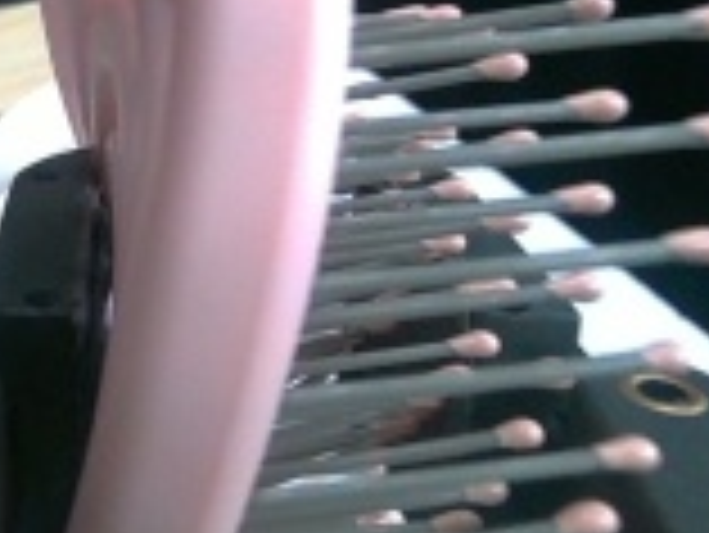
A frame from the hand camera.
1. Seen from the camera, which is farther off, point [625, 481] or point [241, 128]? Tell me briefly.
Point [625, 481], by depth.
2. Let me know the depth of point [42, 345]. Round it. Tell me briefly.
8 centimetres.
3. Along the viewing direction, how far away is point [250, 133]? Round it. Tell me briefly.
Depth: 5 centimetres.
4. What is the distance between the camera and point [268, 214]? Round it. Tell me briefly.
Roughly 5 centimetres.
